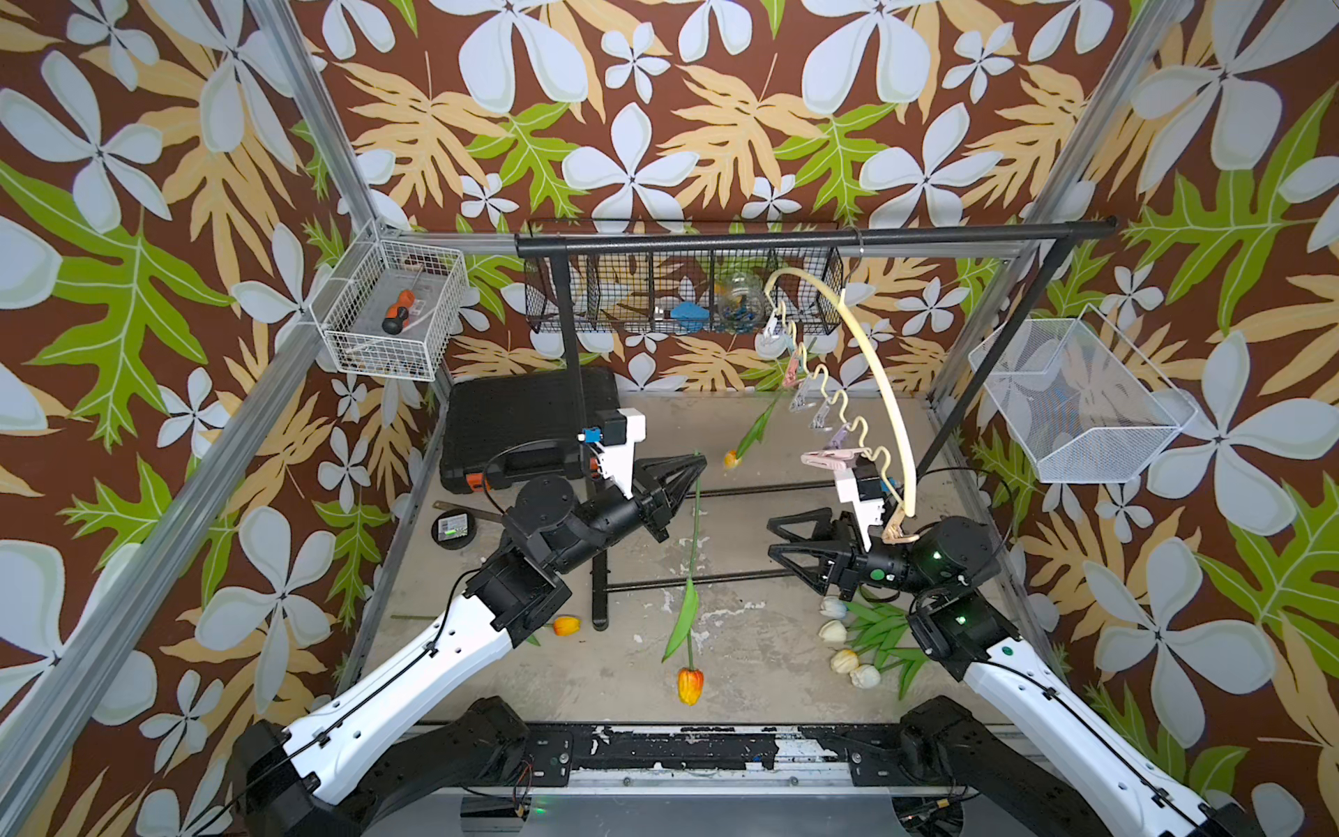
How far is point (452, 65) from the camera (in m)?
0.748
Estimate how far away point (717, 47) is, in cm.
73.2
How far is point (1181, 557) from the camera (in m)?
0.659
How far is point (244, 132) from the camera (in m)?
0.661
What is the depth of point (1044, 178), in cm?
87.8
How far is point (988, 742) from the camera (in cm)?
61.3
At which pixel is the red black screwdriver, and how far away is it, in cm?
(397, 317), 81.3 cm
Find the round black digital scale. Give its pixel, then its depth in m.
(459, 529), 0.976 m
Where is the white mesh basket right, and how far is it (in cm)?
(1083, 404), 82.6 cm
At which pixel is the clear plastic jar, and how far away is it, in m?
(742, 305), 0.989 m
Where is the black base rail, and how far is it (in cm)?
(461, 756), 58.5 cm
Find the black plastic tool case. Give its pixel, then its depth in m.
(480, 447), 1.027 m
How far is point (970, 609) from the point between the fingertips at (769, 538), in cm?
22.9
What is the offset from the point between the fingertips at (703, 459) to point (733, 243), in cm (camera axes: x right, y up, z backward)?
2.4, 21.9, 8.9
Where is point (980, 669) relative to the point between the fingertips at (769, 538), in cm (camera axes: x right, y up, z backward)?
19.4, -11.5, 9.9
